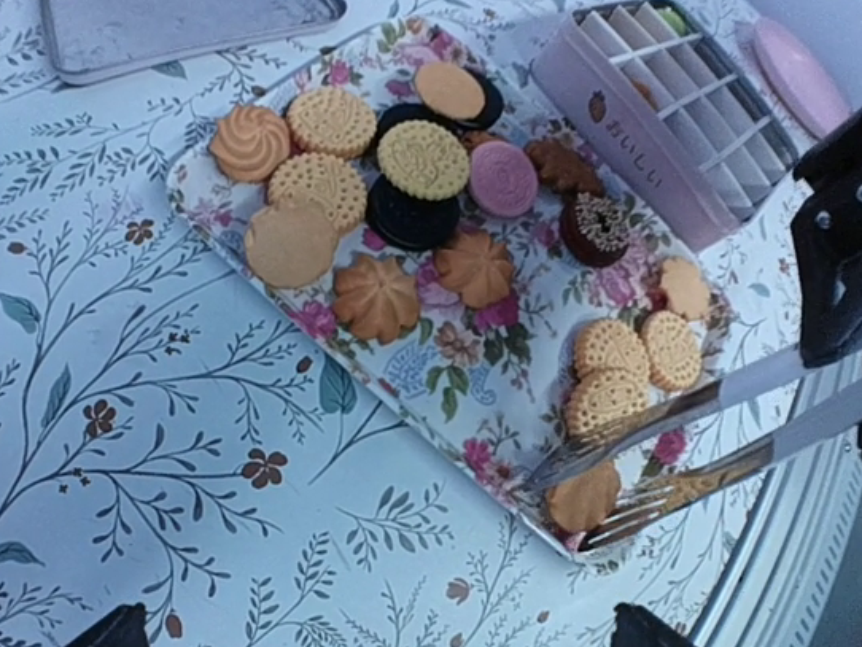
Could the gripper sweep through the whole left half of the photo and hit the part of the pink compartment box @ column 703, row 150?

no

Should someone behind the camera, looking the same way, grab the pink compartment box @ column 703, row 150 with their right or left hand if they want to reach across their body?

left

